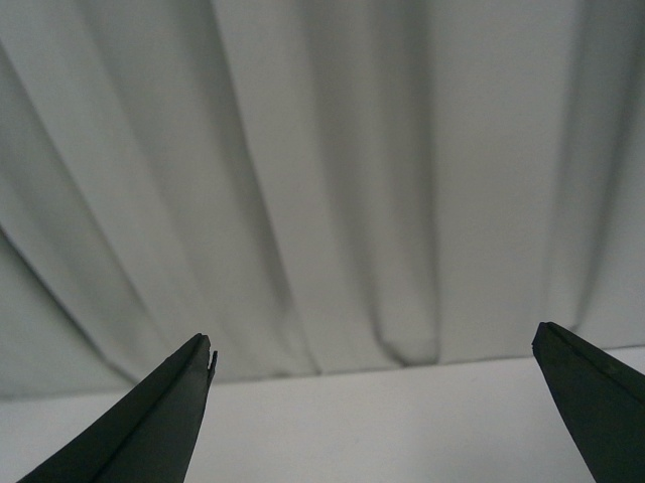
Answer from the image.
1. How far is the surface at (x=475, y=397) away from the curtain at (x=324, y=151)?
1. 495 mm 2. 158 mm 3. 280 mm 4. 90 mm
3.
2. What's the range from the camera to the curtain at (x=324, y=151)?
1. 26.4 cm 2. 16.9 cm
1.
